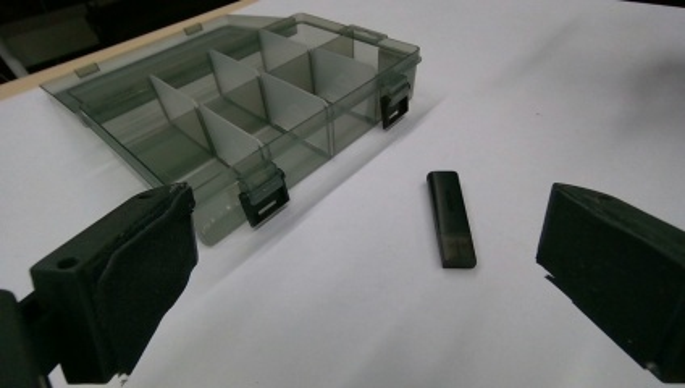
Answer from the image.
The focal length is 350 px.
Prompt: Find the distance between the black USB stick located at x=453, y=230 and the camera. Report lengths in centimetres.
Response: approx. 17.9 centimetres

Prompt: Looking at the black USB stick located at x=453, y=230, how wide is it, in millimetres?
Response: approx. 16 millimetres

